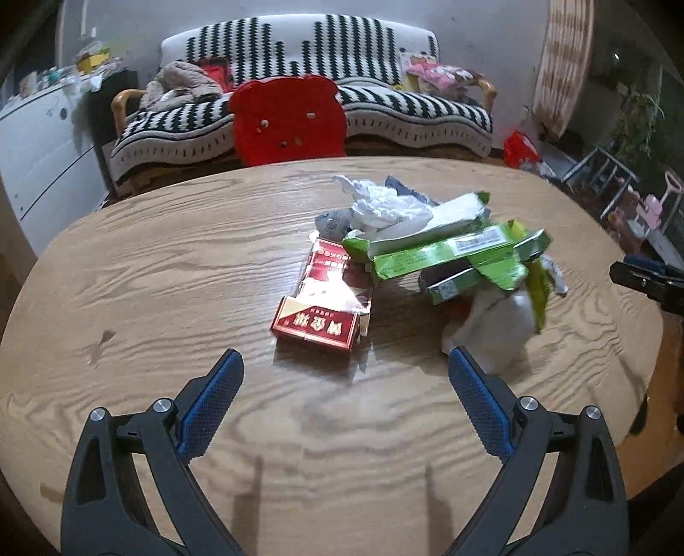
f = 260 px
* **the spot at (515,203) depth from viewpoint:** 14.6 inches
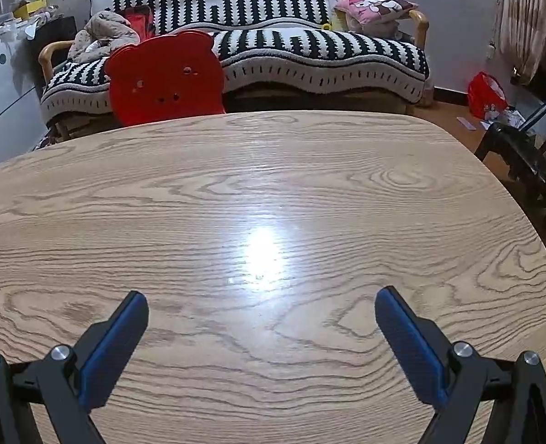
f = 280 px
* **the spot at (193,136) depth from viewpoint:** 16.7 inches
